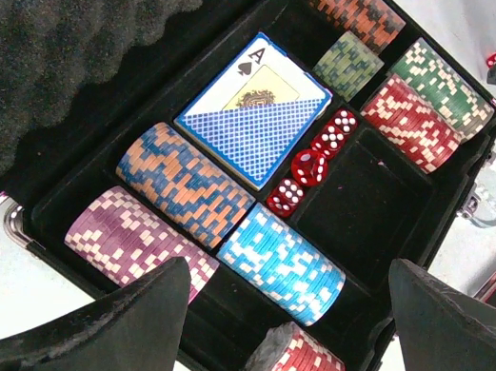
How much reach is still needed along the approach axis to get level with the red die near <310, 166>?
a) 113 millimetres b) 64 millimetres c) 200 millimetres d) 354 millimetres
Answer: a)
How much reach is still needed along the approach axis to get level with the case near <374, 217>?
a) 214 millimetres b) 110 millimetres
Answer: b)
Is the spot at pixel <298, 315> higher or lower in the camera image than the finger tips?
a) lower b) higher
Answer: a)
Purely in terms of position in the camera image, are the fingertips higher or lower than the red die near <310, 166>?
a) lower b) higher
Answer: a)
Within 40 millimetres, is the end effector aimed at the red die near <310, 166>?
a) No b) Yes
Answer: a)
